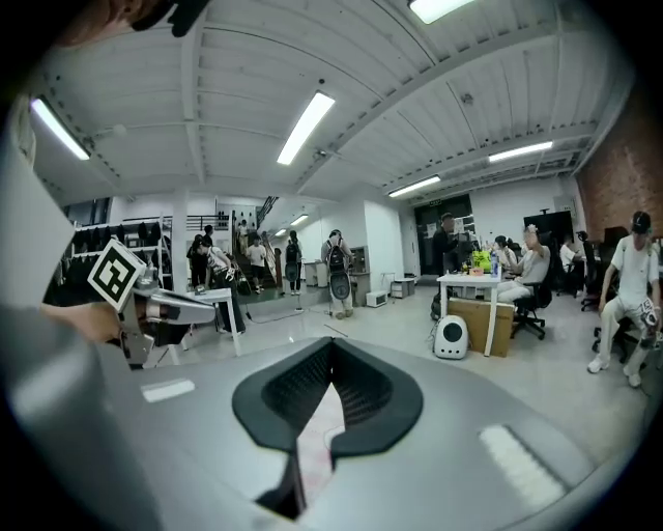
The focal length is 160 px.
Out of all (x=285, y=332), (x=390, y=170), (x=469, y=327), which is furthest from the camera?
(x=390, y=170)

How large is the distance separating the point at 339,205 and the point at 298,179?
1350 mm

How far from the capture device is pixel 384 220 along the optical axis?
365.7 centimetres

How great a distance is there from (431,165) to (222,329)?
487.7 cm

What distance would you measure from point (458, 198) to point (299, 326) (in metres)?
4.93

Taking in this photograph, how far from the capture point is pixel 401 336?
1.76 m

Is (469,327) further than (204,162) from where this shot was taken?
No

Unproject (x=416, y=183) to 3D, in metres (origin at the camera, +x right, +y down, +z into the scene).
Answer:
(1.610, -1.541, 2.624)

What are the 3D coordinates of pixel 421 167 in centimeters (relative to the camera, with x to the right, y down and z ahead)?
(179.2, -195.3, 266.9)

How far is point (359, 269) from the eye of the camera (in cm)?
345.3

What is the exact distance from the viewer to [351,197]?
3566 mm

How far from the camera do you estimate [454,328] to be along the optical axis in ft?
3.82

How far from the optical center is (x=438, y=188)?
3.34 metres

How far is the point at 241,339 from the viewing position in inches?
76.29

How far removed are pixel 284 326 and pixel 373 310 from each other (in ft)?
5.35

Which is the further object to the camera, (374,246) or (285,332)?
(374,246)

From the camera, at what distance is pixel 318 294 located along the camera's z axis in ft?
12.29

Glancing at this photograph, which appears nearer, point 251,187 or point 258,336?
point 258,336

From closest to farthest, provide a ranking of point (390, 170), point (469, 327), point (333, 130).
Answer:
point (469, 327)
point (333, 130)
point (390, 170)

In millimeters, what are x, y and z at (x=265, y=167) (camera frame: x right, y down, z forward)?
(-1183, -1658, 2350)

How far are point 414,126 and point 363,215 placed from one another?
1.98 metres

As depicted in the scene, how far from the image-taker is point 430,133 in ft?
5.59

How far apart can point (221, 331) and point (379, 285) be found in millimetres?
3224
